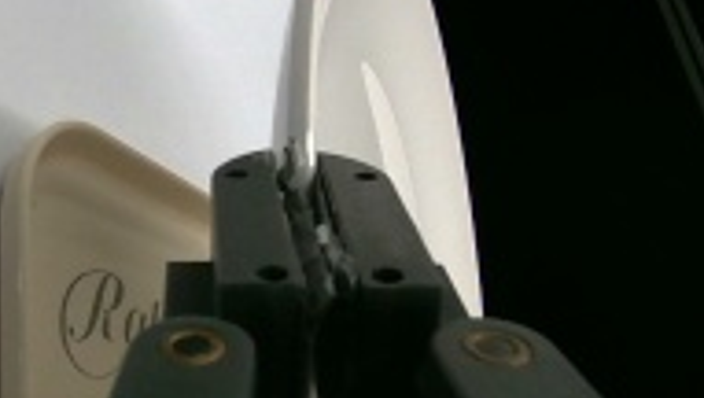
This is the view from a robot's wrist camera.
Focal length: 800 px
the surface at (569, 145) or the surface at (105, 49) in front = surface at (105, 49)
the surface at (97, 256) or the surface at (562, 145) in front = surface at (97, 256)
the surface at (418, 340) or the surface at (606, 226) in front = surface at (418, 340)
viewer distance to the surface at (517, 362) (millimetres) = 74
